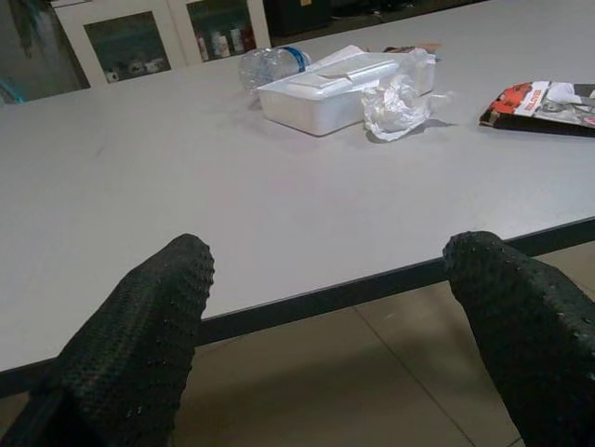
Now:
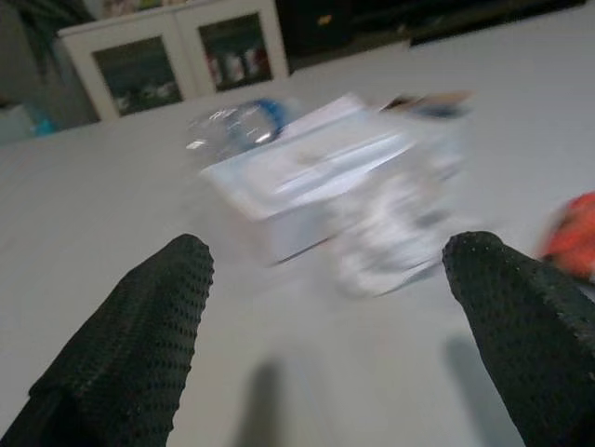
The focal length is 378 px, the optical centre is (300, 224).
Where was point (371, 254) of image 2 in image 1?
[385, 120]
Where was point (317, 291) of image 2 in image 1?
[354, 143]
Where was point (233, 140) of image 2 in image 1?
[271, 71]
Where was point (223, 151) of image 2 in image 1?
[264, 78]
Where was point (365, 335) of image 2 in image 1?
[390, 156]
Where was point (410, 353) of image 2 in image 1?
[417, 158]
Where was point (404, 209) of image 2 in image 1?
[406, 97]
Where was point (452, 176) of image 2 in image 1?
[432, 92]
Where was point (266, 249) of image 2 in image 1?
[316, 124]
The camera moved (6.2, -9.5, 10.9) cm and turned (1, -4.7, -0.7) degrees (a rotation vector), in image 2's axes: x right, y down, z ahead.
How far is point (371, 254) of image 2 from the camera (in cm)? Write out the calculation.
In image 1: (385, 120)
Lens distortion: small
With the camera's turn undone = (385, 120) rotated by (-1, 4.7, 0.7) degrees = (419, 126)
Shift in y = 126 - 254 = -128 px
Pixels from centre = 126 - 224 = -98 px
Depth = (focal length · move down - pixels from centre · move ahead) / shift = (378 · (-9.5) - (-98) · 10.9) / (-128) = (-3591 - (-1068.2)) / (-128) = -2522.8 / (-128) = 19.7 cm
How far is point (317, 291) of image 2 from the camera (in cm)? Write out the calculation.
In image 1: (354, 143)
Lens distortion: small
With the camera's turn undone = (354, 143) rotated by (-1, 4.7, 0.7) degrees = (387, 150)
Shift in y = 150 - 291 = -141 px
Pixels from centre = 150 - 224 = -74 px
Depth = (focal length · move down - pixels from centre · move ahead) / shift = (378 · (-9.5) - (-74) · 10.9) / (-141) = (-3591 - (-806.6)) / (-141) = -2784.4 / (-141) = 19.7 cm
